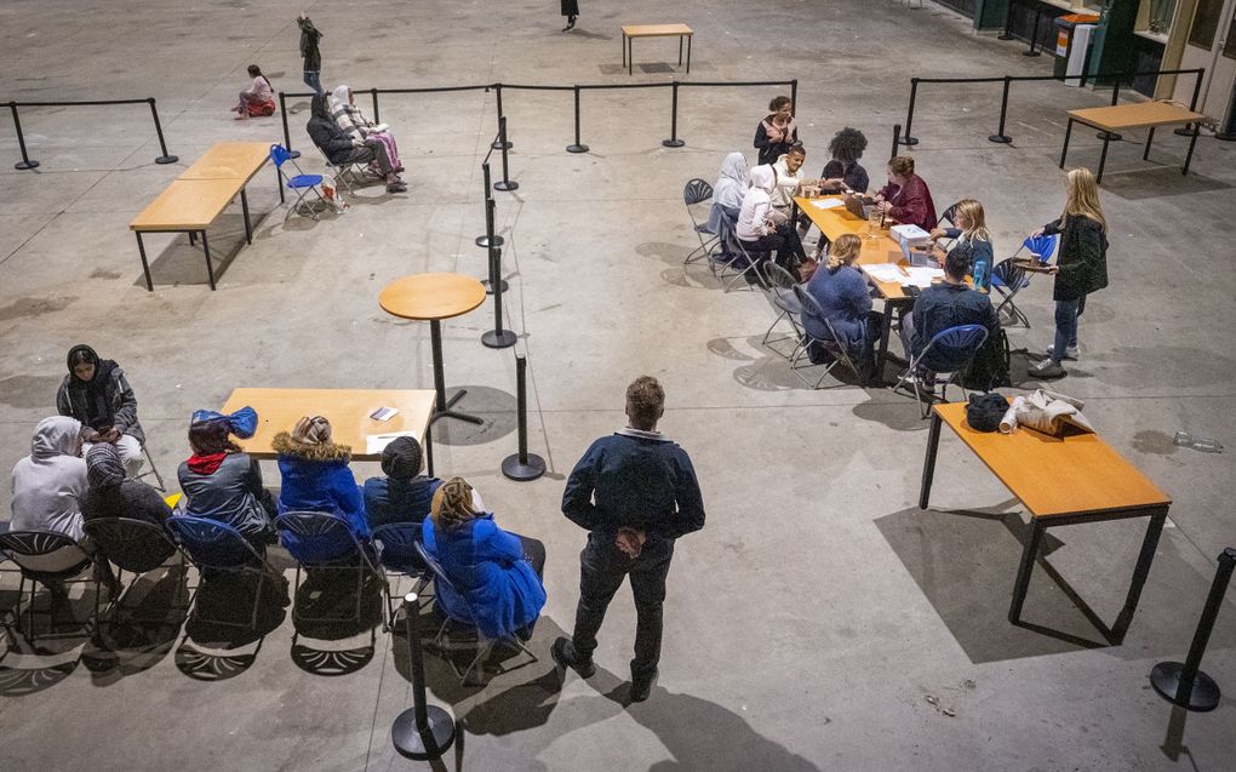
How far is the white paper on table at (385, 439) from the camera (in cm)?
571.9
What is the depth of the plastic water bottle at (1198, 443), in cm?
707.0
